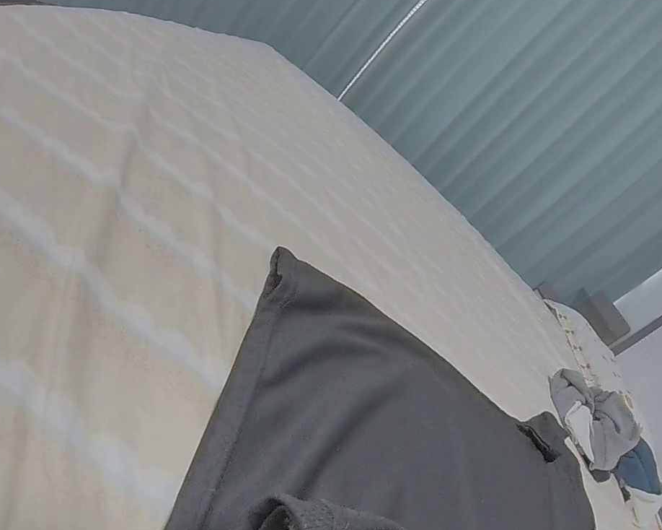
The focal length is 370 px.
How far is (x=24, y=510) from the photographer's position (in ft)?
0.31

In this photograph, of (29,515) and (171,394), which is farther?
(171,394)

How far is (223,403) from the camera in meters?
0.19

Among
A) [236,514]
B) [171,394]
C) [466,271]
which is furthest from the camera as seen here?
[466,271]

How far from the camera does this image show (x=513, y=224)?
1.76m

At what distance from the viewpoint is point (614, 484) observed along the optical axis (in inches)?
26.55

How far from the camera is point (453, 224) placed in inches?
42.91

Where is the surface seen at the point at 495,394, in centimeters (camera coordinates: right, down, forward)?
(22.8, 16.8, 46.6)

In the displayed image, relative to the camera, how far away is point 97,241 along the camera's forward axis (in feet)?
0.69

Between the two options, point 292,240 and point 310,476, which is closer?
point 310,476

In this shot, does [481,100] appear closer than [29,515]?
No

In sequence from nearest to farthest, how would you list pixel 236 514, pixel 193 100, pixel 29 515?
pixel 29 515, pixel 236 514, pixel 193 100

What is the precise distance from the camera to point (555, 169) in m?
1.60

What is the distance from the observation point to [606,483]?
0.64 meters

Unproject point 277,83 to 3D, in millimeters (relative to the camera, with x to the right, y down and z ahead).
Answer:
(-118, -428, 853)

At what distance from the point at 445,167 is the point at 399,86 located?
40.9 cm

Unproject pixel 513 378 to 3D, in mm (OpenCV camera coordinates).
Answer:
(307, 177, 567)

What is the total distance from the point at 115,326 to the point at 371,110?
1.66m

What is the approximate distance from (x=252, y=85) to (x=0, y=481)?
2.441 ft

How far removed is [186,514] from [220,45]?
93.3 centimetres

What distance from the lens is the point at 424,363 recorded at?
0.35m

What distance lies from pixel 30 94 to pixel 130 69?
18.3cm

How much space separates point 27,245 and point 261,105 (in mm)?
531
